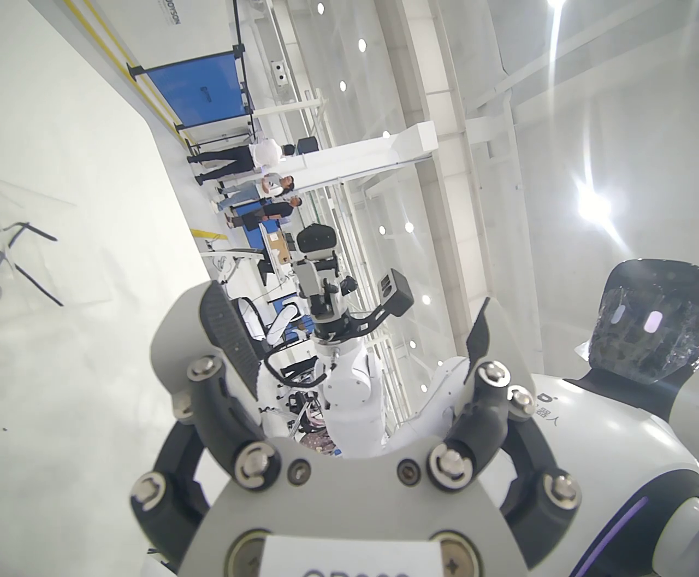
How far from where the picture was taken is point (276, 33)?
4.477 metres

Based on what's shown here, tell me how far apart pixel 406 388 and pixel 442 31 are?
704.2 cm

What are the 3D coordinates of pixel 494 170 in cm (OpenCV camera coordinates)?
(212.6, -179.8, 391.9)

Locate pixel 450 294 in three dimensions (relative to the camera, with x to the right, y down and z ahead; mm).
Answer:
(2016, 135, 5524)

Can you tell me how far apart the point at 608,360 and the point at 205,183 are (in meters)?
5.219

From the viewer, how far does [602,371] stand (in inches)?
15.84

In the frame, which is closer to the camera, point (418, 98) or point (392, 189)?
point (418, 98)

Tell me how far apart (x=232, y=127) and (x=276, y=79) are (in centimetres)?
159.4

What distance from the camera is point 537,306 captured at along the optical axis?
4.214 m

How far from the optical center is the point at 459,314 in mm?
5503

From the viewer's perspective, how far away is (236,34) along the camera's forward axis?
8.032 ft

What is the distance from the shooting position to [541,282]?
396.9cm

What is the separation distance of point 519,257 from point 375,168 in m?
2.799

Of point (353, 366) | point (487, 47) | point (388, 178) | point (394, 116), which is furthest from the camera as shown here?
point (388, 178)

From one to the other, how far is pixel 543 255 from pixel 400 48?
4.092 m

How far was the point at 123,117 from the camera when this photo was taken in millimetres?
478

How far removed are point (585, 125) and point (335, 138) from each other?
4.514 m

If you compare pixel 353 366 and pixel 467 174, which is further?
pixel 467 174

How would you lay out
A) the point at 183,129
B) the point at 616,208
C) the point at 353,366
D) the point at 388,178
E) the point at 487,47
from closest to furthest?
the point at 353,366
the point at 616,208
the point at 487,47
the point at 183,129
the point at 388,178

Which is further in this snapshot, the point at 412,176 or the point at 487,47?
the point at 412,176

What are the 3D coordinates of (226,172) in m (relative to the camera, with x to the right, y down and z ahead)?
(-1.969, -1.768, 3.915)

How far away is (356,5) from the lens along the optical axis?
4.186 m

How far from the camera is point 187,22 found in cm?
205.9
